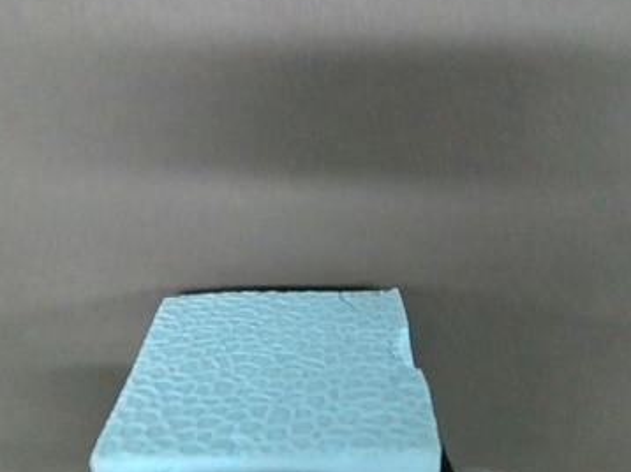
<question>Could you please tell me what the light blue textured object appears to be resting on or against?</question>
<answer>The light blue object appears to be against a plain grey surface.</answer>
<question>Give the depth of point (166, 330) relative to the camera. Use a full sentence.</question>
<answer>The z-distance from the camera to point (166, 330) is 0.15 m.</answer>
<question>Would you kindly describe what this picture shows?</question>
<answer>The picture shows a light blue object with a pebbled, leather-like texture and a notch on its right edge, at the bottom of the view in front of a plain, shadowed grey surface.</answer>
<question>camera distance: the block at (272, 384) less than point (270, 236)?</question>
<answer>Yes.</answer>
